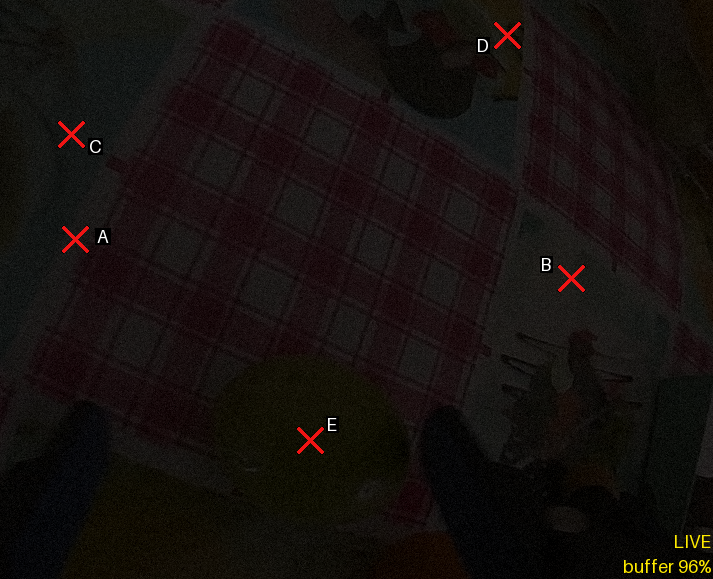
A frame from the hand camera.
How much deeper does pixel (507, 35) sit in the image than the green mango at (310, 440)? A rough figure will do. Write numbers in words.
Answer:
Eleven centimetres
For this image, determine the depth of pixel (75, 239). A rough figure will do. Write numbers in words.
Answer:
Twelve centimetres
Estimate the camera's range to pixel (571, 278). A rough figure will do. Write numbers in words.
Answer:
Twenty centimetres
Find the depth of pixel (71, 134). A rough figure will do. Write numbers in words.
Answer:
Twelve centimetres
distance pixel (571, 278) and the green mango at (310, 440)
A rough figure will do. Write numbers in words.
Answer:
Fourteen centimetres
